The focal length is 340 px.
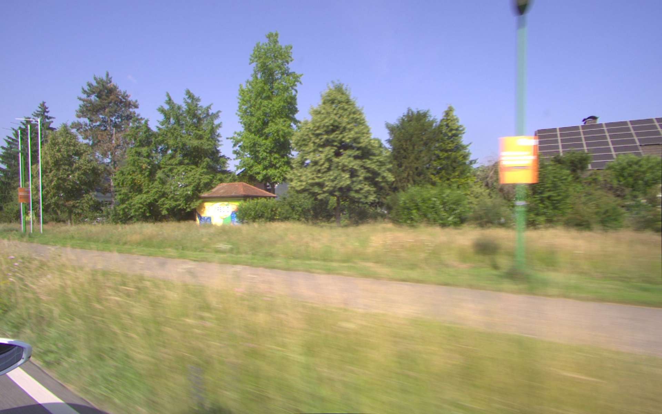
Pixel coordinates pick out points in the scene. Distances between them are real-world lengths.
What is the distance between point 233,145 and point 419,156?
63.1 ft

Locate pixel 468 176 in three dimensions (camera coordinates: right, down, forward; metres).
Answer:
(10.19, -2.66, 25.19)

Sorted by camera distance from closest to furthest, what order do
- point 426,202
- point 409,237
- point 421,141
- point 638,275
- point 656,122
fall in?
point 638,275
point 409,237
point 426,202
point 421,141
point 656,122

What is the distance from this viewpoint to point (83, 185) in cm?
2966

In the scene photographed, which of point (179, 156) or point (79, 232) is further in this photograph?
point (179, 156)

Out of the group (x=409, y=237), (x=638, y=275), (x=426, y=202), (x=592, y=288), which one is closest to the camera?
(x=592, y=288)

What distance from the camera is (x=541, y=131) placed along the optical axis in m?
31.7

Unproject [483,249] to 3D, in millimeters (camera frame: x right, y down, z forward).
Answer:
(3772, 866, 8371)

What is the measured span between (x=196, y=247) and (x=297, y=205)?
1181 cm

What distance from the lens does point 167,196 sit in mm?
28928

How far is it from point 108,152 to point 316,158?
1251 inches

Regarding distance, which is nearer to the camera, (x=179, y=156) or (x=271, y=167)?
(x=179, y=156)

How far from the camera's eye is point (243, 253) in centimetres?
1085

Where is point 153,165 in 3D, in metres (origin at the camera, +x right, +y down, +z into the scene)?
(-15.02, -3.85, 28.61)

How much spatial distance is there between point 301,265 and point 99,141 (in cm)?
3978

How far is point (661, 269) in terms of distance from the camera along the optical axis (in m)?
6.30

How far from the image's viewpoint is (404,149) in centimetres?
2579

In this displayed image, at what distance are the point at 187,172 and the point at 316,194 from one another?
16.7 metres

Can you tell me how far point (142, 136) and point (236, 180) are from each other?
848 cm

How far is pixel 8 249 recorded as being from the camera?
7211 millimetres

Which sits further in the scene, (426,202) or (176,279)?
(426,202)

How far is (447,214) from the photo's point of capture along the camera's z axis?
1608 centimetres

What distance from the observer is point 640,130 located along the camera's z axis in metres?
27.5
